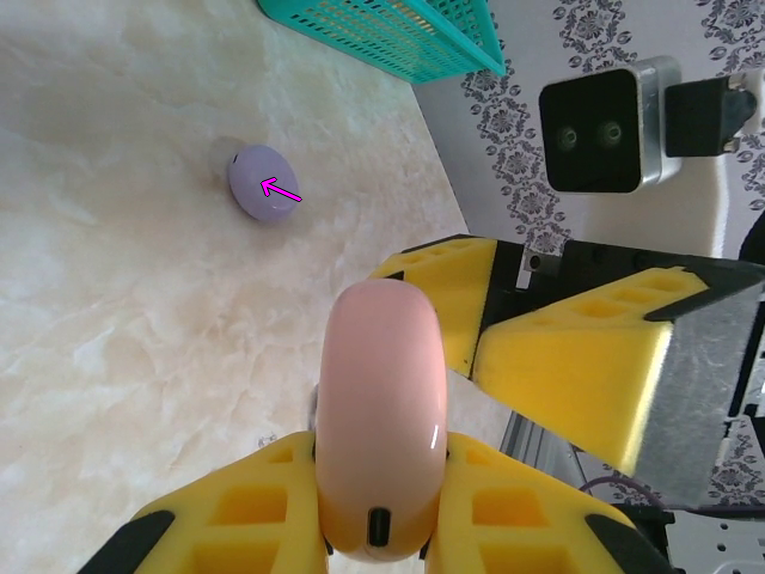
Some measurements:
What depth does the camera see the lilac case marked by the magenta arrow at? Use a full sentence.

The camera sees the lilac case marked by the magenta arrow at a depth of 28.7 cm.

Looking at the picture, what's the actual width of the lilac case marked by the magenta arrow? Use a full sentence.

The estimated width of the lilac case marked by the magenta arrow is 4.7 cm.

